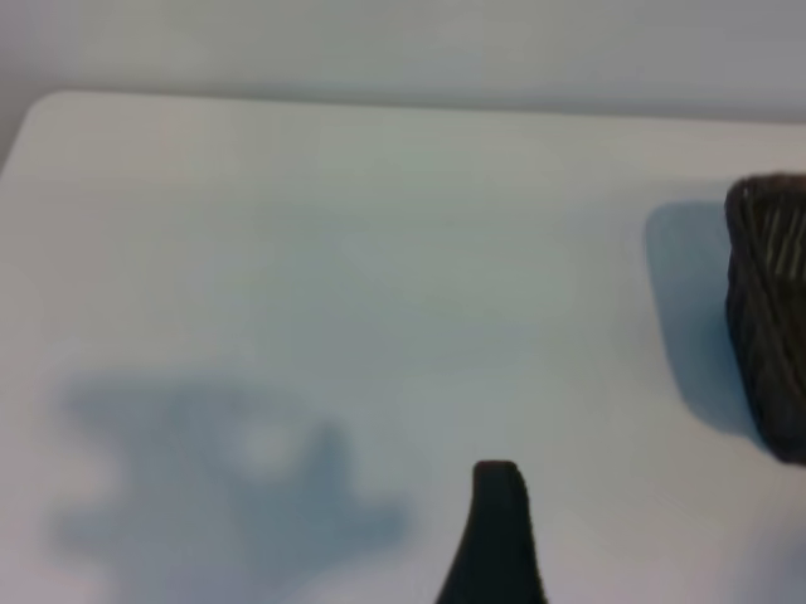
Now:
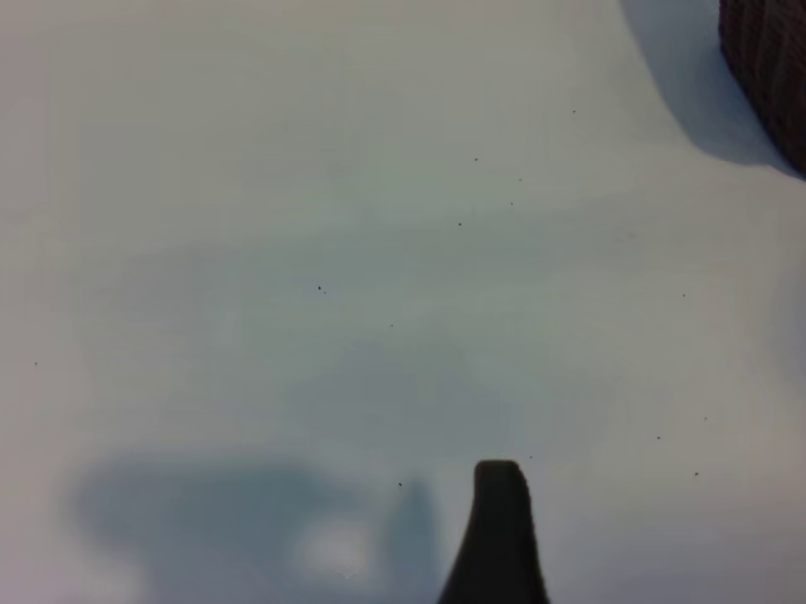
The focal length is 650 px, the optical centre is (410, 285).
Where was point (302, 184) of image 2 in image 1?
[352, 386]
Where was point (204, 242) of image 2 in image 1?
[262, 430]
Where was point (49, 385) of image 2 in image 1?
[118, 549]
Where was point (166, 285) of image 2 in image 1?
[225, 467]
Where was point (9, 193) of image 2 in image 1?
[112, 350]
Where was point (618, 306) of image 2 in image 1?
[597, 568]
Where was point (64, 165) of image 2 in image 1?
[160, 330]
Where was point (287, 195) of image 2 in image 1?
[337, 395]
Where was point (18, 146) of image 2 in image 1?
[125, 303]
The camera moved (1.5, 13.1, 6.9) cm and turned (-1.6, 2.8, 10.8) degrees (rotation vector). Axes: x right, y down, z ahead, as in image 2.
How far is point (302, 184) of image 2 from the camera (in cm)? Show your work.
Same point in image 1: (352, 386)
Lens distortion: small
With the camera's turn undone = (352, 386) rotated by (1.6, -2.8, -10.8) degrees = (339, 380)
Disparity in y = 380 - 184 = 196 px
Pixels from centre = 380 - 285 = 95 px
Depth = (focal length × move down - pixels from centre × move ahead) / disparity = (650 × 13.1 - 95 × 6.9) / 196 = (8515 - 655.5) / 196 = 7859.5 / 196 = 40.1 cm
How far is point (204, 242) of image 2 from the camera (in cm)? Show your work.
Same point in image 1: (262, 430)
Lens distortion: small
With the camera's turn undone = (262, 430) rotated by (1.6, -2.8, -10.8) degrees = (258, 441)
Disparity in y = 441 - 242 = 199 px
Pixels from centre = 441 - 285 = 156 px
Depth = (focal length × move down - pixels from centre × move ahead) / disparity = (650 × 13.1 - 156 × 6.9) / 199 = (8515 - 1076.4) / 199 = 7438.6 / 199 = 37.4 cm
